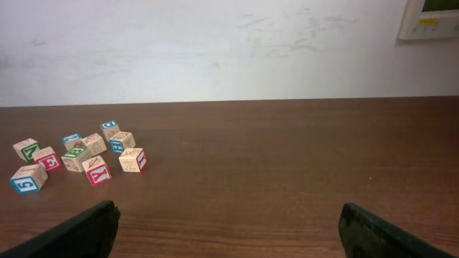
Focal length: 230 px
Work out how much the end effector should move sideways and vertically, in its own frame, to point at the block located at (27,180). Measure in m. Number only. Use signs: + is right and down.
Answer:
[-0.308, 0.148]
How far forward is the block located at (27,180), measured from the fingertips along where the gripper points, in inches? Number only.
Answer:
8.4
